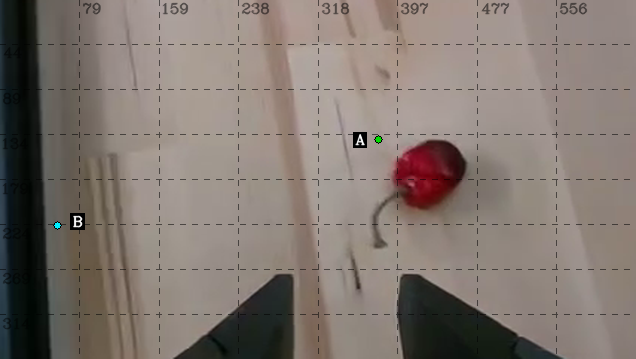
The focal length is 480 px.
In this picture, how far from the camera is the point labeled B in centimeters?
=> ~16.8 centimeters.
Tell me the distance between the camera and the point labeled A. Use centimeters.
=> ~17.1 centimeters.
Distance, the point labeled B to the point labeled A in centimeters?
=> ~11.8 centimeters.
